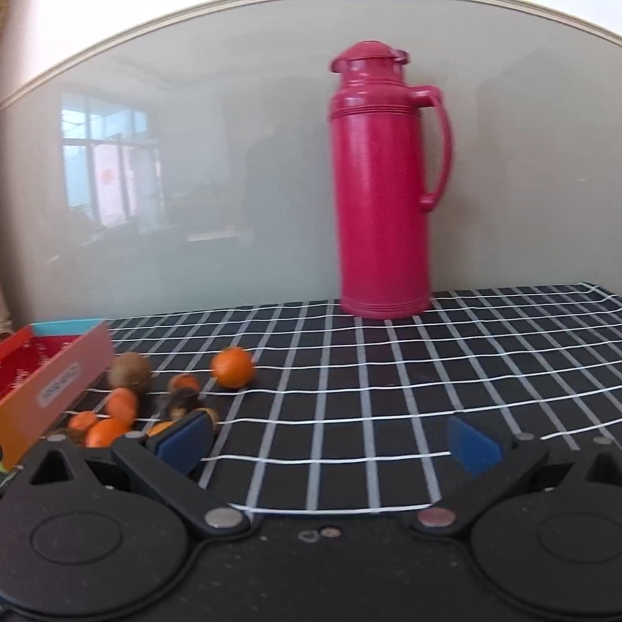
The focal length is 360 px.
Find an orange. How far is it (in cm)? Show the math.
Pixel: (233, 368)
Opposite edges: (216, 380), (250, 354)
Size in pixels = sqrt((250 - 216)^2 + (380 - 354)^2) = 43 px
Actual size: about 4.1 cm
Depth = focal length * actual size / size in pixels = 360 * 4.1 / 43 = 34.3 cm
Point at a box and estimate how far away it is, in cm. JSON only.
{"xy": [48, 379], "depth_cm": 27.6}
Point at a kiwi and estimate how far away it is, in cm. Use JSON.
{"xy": [131, 370], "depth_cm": 30.7}
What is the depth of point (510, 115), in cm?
47.0
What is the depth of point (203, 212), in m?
0.545
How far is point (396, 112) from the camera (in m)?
0.382
